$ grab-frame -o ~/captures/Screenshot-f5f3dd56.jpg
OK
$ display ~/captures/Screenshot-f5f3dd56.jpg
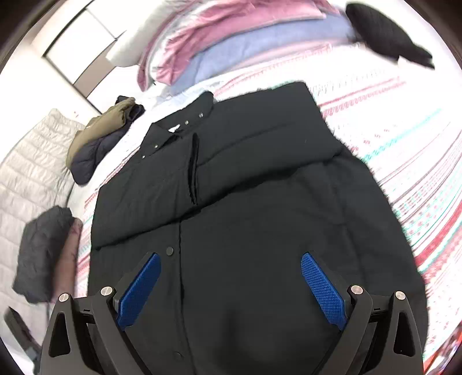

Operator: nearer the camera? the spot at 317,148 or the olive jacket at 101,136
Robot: The spot at 317,148, it seems.
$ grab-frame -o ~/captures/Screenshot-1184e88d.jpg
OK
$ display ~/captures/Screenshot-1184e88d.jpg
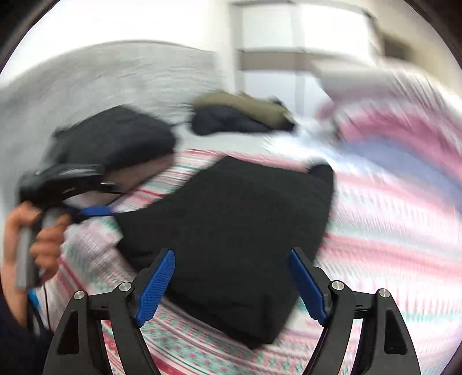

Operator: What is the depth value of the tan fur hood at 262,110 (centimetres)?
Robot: I'd say 79.1 cm.
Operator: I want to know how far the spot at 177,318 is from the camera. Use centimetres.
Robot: About 18.6 cm.
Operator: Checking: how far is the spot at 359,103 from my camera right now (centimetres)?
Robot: Approximately 44.7 cm.
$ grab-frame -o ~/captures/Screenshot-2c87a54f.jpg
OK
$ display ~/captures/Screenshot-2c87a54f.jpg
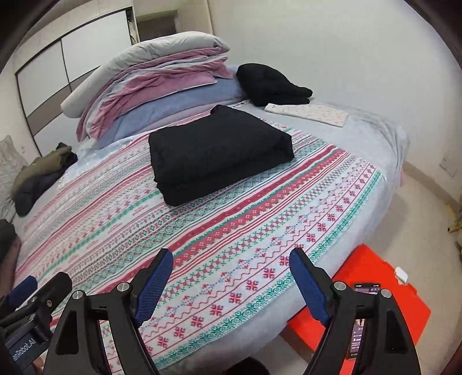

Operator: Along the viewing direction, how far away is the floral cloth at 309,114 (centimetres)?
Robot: Around 62.1 cm.
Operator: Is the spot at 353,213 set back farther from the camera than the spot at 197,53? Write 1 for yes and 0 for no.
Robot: 0
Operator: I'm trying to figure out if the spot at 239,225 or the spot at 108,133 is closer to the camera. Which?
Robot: That's the spot at 239,225.
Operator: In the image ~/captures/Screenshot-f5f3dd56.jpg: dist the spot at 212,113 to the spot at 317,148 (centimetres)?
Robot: About 25.7 cm.
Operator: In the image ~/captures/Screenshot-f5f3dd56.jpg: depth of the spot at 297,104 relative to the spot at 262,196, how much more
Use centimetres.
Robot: It's 3.7 cm farther away.
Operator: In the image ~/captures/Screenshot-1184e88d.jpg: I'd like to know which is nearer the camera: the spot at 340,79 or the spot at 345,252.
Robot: The spot at 345,252.
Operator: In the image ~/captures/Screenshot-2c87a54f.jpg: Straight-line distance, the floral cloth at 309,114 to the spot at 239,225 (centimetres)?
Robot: Straight line: 59.6 cm.
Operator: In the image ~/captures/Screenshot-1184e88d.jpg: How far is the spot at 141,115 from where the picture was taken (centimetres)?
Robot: Around 46.7 cm.
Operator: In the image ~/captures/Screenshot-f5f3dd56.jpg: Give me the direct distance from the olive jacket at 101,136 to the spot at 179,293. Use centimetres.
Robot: It's about 87.9 cm.
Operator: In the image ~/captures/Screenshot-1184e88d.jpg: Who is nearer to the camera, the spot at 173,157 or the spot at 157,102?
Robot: That's the spot at 173,157.
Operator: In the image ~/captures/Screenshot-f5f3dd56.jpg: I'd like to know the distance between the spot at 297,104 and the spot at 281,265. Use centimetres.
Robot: About 26.0 cm apart.
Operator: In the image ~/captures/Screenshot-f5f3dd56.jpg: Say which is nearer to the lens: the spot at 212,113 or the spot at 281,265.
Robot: Going with the spot at 281,265.
